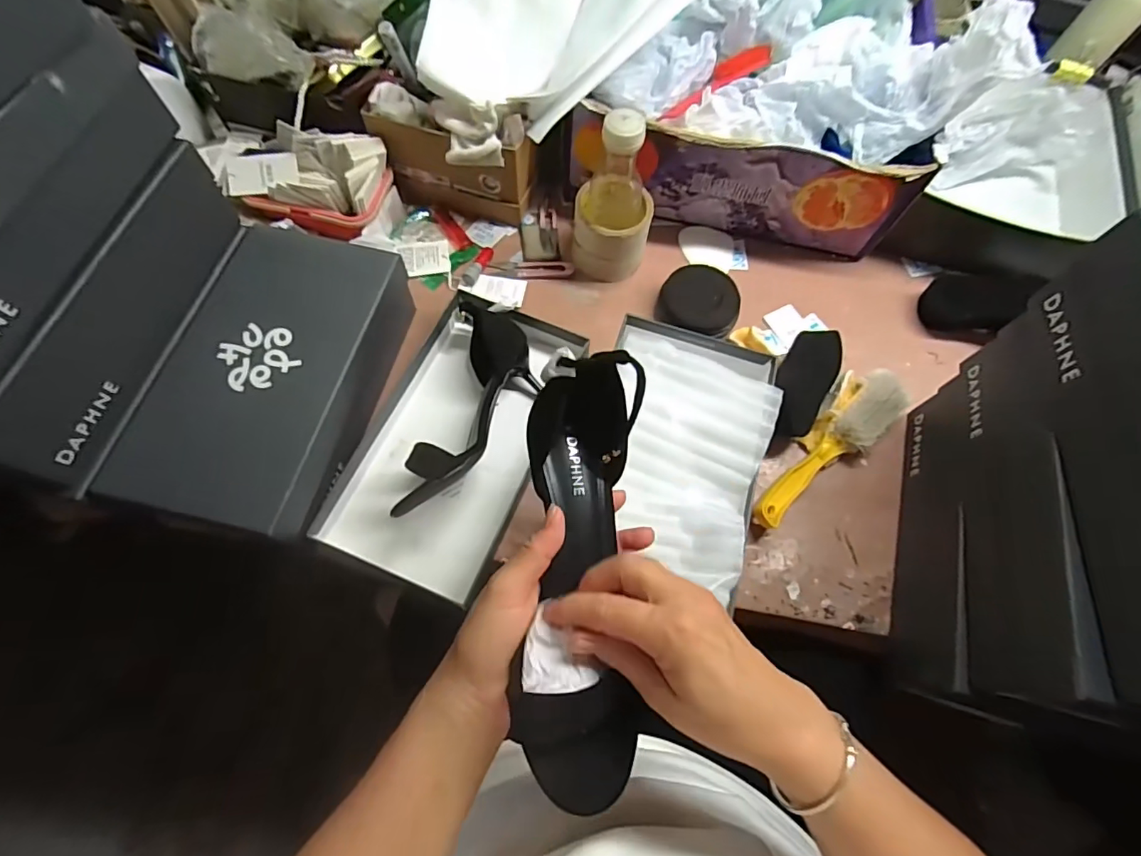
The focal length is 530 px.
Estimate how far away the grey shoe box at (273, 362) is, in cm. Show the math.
Opposite edges: (351, 243), (191, 516)
Physical size parallel to the image plane ≈ 31.2 cm
Size in the image = √((351 − 191)² + (516 − 243)²) = 316 px
Depth = focal length × physical size ÷ size in the image = 530 × 31.2 ÷ 316 = 52.3 cm
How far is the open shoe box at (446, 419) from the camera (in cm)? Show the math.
Opposite edges: (518, 312), (391, 575)
Physical size parallel to the image plane ≈ 30.3 cm
Size in the image = √((518 − 391)² + (575 − 312)²) = 292 px
Depth = focal length × physical size ÷ size in the image = 530 × 30.3 ÷ 292 = 55.0 cm
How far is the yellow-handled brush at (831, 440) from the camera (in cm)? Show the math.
Opposite edges: (896, 375), (752, 519)
Physical size parallel to the image plane ≈ 21.5 cm
Size in the image = √((896 − 752)² + (519 − 375)²) = 204 px
Depth = focal length × physical size ÷ size in the image = 530 × 21.5 ÷ 204 = 55.9 cm
